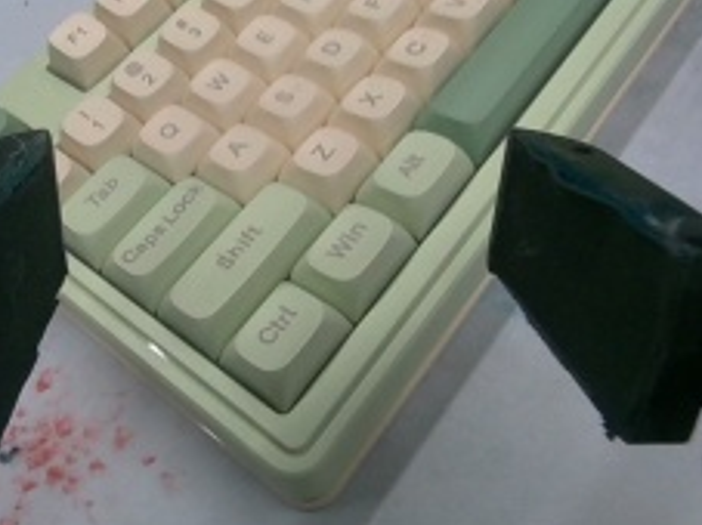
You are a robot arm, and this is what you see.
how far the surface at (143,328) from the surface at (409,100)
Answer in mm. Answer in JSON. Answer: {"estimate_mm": 81}
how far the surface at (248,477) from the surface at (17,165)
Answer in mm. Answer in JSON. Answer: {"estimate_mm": 87}
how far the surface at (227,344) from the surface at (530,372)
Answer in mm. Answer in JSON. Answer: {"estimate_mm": 65}
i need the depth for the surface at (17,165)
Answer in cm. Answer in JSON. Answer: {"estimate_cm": 9.0}
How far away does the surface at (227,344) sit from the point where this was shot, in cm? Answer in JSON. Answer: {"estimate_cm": 13.7}
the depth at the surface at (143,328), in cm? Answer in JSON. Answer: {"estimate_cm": 14.1}
